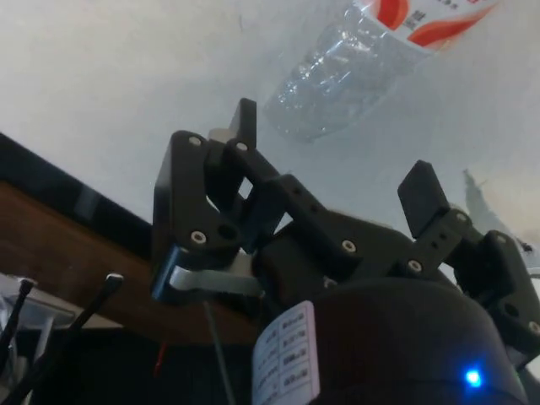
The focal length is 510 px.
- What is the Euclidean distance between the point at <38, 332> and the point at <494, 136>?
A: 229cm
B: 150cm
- B: 150cm
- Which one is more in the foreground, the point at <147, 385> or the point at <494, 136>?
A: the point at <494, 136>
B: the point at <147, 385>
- A: the point at <494, 136>
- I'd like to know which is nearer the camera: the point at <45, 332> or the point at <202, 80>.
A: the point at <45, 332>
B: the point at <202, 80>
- B: the point at <202, 80>
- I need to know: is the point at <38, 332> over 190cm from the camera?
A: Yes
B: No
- B: No
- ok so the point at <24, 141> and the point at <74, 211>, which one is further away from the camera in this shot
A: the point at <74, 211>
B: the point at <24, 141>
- A: the point at <74, 211>
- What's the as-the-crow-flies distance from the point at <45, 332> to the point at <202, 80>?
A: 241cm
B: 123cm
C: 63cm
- B: 123cm
